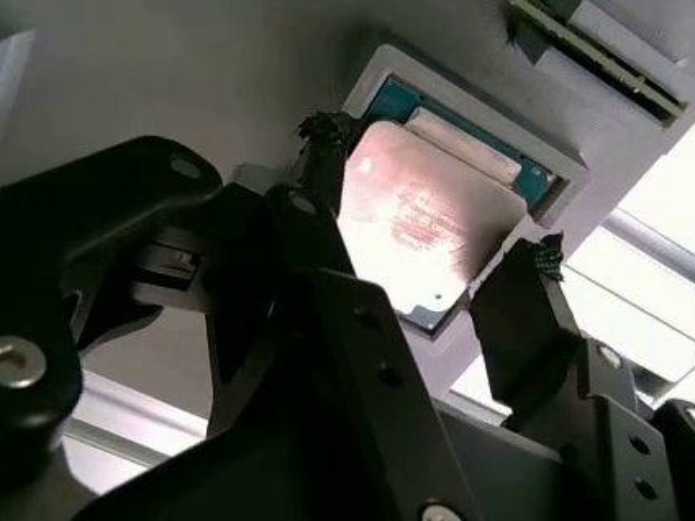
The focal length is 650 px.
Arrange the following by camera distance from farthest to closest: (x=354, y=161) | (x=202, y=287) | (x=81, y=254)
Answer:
(x=354, y=161)
(x=202, y=287)
(x=81, y=254)

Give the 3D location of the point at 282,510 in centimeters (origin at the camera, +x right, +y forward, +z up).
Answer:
(-0.7, 6.6, -2.5)

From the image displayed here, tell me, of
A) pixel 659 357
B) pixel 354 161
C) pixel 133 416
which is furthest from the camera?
pixel 133 416

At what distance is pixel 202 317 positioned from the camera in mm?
191

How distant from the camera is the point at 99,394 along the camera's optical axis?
0.219 m

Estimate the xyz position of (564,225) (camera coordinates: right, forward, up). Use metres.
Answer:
(0.057, 0.167, 0.009)

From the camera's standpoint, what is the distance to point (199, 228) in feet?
0.338

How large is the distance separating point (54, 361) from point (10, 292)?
0.035ft

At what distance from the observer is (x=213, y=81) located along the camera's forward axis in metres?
0.152

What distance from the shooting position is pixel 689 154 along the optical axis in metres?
0.163

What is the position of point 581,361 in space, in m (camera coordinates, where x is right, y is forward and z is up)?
(0.041, 0.113, -0.018)

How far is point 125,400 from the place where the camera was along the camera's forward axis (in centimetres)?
22.0

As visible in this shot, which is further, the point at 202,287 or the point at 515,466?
the point at 202,287

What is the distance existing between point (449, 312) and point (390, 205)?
0.138 ft

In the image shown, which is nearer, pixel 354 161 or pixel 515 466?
pixel 515 466

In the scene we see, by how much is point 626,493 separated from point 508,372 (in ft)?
0.174

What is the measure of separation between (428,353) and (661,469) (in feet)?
0.347

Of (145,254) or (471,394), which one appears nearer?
(145,254)

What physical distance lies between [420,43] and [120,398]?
0.152 meters

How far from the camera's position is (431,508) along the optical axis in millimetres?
64

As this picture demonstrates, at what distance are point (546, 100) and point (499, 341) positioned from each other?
0.188 ft

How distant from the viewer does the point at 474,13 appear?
0.141 meters

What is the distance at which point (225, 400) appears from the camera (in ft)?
0.334
